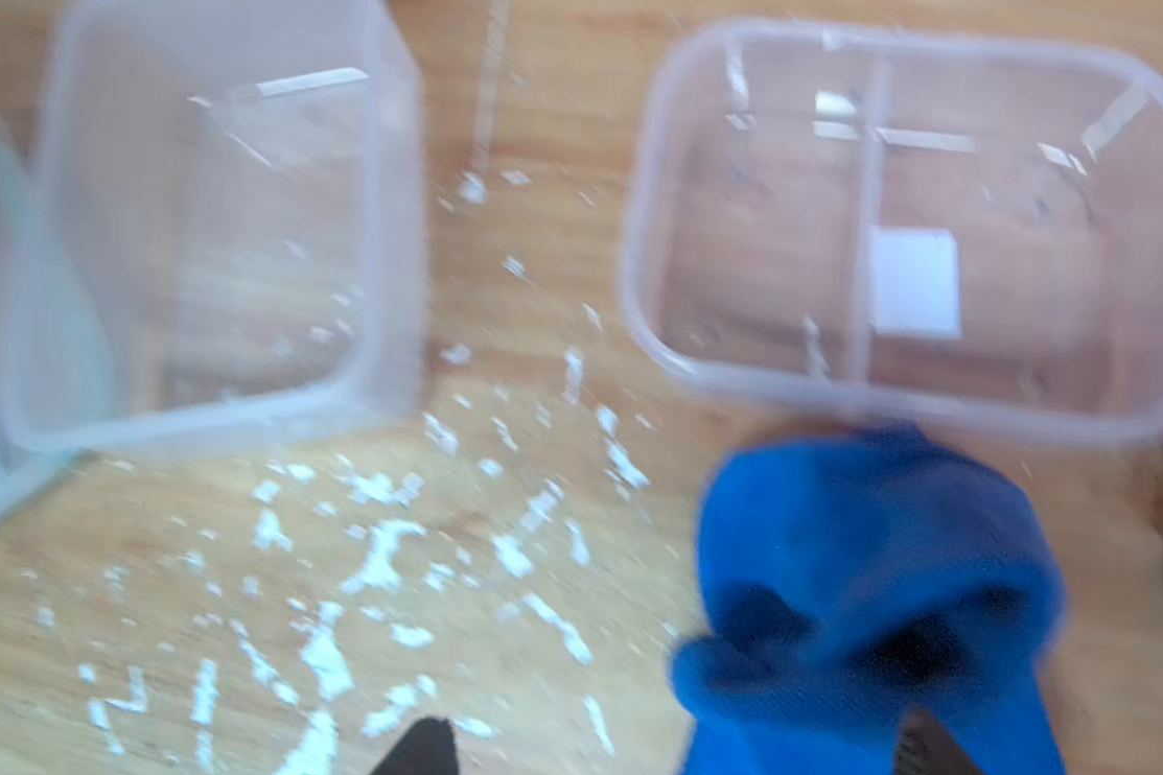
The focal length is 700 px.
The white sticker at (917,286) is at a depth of 30.2 cm.
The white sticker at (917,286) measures 3.7 cm across.
